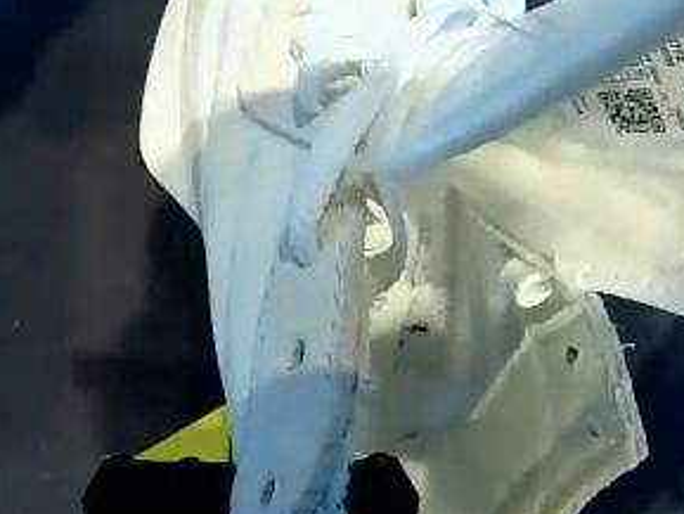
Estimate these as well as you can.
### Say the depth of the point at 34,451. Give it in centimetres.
It's about 18.6 cm away.

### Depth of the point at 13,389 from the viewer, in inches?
The depth is 7.3 in.

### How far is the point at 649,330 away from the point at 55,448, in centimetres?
Around 29.0 cm, point to point.

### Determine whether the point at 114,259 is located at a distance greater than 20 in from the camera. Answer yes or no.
No

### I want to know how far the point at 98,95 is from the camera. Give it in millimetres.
Approximately 193 mm.

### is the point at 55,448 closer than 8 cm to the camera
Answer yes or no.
No

